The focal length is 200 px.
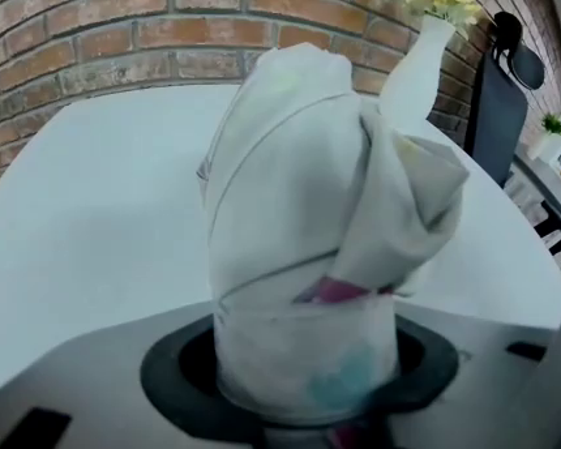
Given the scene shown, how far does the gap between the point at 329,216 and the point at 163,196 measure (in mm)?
154

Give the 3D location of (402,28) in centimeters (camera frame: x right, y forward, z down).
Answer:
(26.1, 25.6, -42.3)

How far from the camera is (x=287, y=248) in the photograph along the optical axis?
0.062 m

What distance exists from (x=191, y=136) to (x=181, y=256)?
0.153 metres

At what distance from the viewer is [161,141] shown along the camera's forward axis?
0.201 metres

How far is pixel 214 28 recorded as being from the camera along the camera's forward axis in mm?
231

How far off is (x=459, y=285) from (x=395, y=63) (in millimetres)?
494

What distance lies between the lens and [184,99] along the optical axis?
26.8cm

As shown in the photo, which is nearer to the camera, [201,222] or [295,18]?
[201,222]

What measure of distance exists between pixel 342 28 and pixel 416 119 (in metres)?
0.234

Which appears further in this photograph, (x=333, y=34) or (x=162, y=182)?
(x=333, y=34)

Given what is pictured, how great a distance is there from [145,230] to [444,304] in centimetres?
24.5

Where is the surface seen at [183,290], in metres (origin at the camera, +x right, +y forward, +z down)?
(-0.062, 0.120, 0.043)

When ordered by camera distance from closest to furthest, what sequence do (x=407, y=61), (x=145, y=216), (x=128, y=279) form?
(x=128, y=279), (x=145, y=216), (x=407, y=61)

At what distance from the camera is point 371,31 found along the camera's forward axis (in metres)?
0.266

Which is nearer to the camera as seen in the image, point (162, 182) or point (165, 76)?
point (162, 182)

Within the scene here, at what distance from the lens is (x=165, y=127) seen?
0.716 ft

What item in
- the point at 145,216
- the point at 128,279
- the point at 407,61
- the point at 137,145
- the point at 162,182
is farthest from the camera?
the point at 407,61

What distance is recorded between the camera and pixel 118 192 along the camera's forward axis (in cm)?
15.4

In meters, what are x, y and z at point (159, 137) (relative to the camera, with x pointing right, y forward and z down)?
(-0.147, 0.205, -0.100)

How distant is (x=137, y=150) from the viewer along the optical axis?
0.188 m

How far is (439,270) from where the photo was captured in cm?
14.6
